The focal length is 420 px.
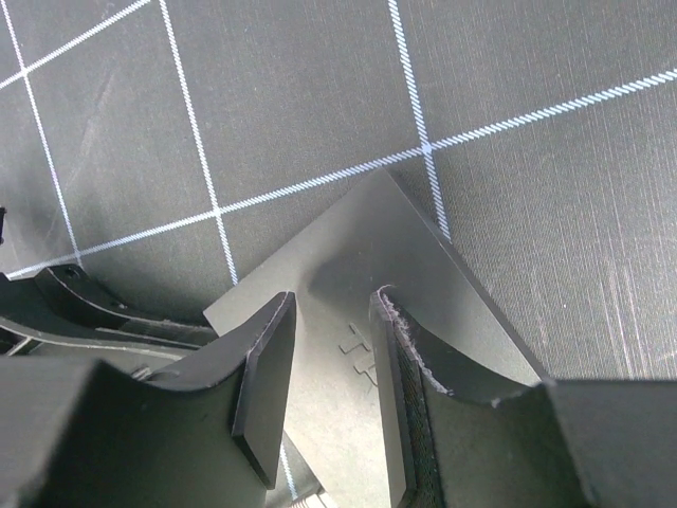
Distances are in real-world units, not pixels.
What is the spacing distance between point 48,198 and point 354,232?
19.9cm

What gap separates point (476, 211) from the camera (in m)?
0.162

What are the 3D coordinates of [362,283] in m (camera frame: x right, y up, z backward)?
(0.008, -0.011, -0.155)

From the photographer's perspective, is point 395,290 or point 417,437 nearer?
point 417,437

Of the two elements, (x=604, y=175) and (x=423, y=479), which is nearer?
(x=423, y=479)

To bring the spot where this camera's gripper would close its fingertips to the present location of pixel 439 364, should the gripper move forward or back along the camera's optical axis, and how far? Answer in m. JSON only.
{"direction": "back", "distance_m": 0.066}

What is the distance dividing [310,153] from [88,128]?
132mm

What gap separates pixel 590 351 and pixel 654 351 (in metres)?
0.020

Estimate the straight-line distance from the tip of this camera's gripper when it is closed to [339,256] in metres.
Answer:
0.019

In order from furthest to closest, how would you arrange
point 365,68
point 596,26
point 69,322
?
point 69,322 > point 365,68 > point 596,26

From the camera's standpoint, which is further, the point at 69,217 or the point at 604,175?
the point at 69,217

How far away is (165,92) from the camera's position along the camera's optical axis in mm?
202

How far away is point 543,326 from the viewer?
0.159 metres

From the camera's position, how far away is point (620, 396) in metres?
0.033

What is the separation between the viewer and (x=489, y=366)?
14.8 centimetres

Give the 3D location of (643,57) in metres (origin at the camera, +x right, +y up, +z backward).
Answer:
(0.101, 0.065, -0.136)

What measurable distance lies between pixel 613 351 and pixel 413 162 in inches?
4.08

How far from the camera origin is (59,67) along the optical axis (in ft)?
0.729

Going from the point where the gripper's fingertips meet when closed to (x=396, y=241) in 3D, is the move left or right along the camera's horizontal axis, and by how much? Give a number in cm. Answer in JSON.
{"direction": "right", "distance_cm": 2.3}

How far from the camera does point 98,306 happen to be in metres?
0.211

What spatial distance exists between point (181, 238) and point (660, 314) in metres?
0.209

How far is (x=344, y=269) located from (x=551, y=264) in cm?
7.8

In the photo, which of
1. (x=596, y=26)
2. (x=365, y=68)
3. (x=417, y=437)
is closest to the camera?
(x=417, y=437)

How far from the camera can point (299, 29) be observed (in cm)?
17.4

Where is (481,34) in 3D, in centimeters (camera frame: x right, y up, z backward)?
(5.2, 8.0, -15.1)

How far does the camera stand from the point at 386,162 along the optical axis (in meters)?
0.171

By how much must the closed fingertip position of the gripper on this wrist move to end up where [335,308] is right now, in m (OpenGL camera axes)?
(0.001, -0.003, -0.009)
